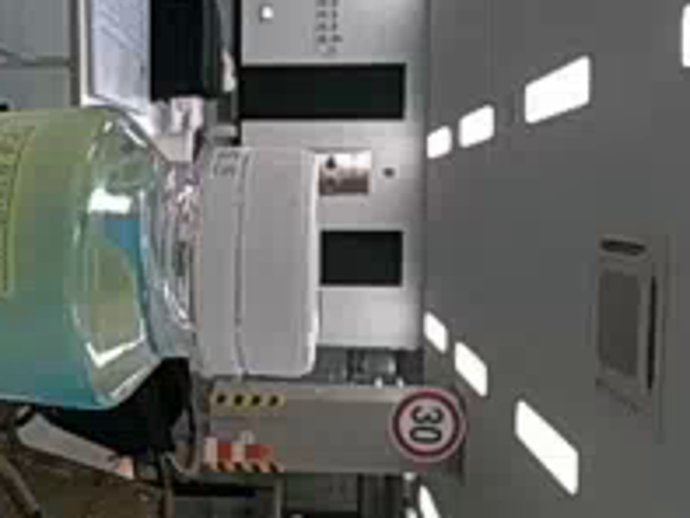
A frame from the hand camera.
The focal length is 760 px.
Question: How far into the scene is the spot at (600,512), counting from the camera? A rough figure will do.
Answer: Close to 165 in.

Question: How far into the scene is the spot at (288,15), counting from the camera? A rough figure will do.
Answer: Close to 313 in.

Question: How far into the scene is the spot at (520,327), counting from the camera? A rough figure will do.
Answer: Close to 209 in.

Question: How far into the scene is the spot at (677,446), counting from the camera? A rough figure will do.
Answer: Close to 137 in.

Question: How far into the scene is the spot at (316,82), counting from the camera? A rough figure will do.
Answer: Close to 316 in.

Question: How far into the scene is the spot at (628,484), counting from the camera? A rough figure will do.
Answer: Close to 154 in.

